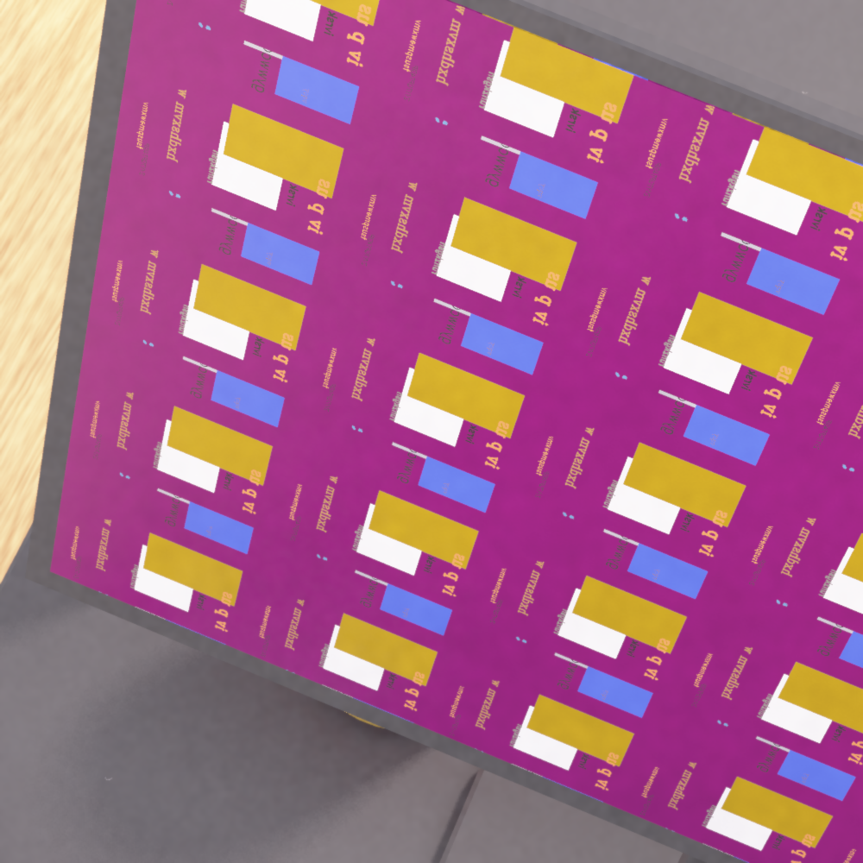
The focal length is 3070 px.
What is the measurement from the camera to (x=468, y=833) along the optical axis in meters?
1.179

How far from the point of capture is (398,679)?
105.8cm

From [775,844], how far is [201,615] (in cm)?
21.4

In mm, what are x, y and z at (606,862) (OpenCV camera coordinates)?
(67, 166, 1182)

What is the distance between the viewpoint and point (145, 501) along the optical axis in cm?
103.3

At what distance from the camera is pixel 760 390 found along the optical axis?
2.912 ft

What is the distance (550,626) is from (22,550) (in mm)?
304

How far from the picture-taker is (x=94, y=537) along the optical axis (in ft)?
3.474

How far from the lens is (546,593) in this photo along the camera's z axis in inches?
39.09

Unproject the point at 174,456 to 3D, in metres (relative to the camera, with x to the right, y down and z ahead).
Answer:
(-0.085, 0.008, 1.009)

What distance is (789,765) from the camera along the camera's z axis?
3.331ft

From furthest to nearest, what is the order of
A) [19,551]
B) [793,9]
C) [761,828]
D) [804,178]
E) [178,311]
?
[793,9] > [19,551] > [761,828] > [178,311] > [804,178]

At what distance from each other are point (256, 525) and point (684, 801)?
17.6 centimetres

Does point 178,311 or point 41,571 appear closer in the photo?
point 178,311

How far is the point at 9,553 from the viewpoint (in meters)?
2.277

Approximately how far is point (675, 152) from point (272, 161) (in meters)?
0.127

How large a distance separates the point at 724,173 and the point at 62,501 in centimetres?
31.6

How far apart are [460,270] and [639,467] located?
88mm

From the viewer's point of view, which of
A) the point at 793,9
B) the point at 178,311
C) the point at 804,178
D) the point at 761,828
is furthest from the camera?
the point at 793,9

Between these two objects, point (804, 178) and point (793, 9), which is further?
point (793, 9)

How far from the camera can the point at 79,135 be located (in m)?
2.538

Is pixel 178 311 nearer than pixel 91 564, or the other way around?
pixel 178 311

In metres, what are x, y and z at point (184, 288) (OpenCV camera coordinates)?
(-0.076, -0.044, 0.945)
